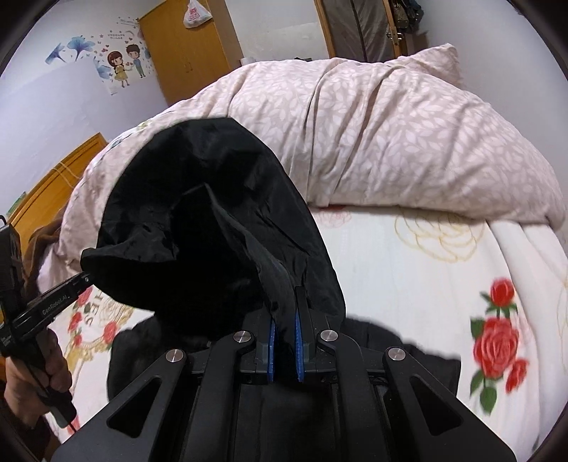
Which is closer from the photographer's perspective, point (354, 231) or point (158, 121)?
point (354, 231)

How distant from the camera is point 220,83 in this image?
47.1 centimetres

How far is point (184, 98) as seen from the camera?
1766 mm

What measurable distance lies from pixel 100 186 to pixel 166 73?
201.5 centimetres

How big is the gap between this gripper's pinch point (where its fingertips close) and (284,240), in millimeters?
37

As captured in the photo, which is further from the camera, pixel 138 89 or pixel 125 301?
pixel 138 89

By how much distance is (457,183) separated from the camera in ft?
0.88

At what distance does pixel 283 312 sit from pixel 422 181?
0.34m

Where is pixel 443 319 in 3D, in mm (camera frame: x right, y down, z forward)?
(225, 113, 228)

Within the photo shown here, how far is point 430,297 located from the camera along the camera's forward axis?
259 millimetres

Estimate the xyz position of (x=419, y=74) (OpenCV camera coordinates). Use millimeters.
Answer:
(299, -357, 303)

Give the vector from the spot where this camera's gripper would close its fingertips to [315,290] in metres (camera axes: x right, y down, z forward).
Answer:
(0.019, -0.005, 0.000)

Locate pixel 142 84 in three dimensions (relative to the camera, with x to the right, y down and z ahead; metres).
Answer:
(-1.400, -1.528, 1.424)

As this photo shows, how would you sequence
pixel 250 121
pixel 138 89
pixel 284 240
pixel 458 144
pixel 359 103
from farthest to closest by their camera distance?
pixel 138 89
pixel 250 121
pixel 359 103
pixel 458 144
pixel 284 240

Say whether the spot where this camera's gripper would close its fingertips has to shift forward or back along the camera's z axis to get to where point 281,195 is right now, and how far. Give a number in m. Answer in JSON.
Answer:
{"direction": "forward", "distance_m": 0.026}

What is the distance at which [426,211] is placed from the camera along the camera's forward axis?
1.195 ft

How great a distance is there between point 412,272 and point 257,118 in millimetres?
402

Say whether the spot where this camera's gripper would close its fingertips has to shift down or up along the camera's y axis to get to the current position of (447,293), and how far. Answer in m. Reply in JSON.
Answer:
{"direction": "down", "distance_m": 0.046}

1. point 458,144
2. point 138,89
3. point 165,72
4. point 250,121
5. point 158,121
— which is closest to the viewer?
point 458,144

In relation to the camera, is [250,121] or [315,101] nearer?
[315,101]

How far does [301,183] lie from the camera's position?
418 millimetres

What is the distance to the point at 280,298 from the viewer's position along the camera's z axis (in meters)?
0.11

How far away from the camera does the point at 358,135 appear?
13.75 inches

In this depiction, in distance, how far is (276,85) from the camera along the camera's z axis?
15.63 inches

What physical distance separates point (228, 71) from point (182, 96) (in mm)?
566

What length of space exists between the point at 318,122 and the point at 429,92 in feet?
0.80

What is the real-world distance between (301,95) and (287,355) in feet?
1.43
